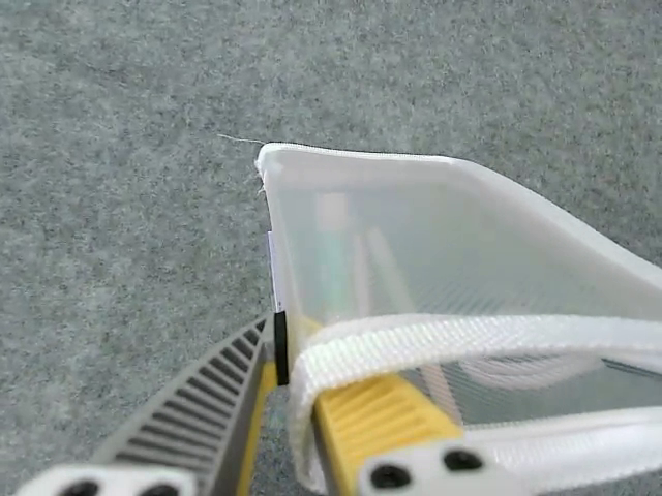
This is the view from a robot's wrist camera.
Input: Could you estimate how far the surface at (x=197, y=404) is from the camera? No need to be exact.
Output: Looks like 4 inches.
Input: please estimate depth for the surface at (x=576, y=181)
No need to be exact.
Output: Estimated at 13 inches.
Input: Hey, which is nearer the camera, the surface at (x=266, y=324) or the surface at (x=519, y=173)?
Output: The surface at (x=266, y=324) is closest.
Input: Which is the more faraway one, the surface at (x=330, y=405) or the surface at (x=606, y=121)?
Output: The more distant is the surface at (x=606, y=121).
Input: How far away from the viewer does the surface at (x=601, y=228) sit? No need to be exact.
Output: Depth: 13 inches.
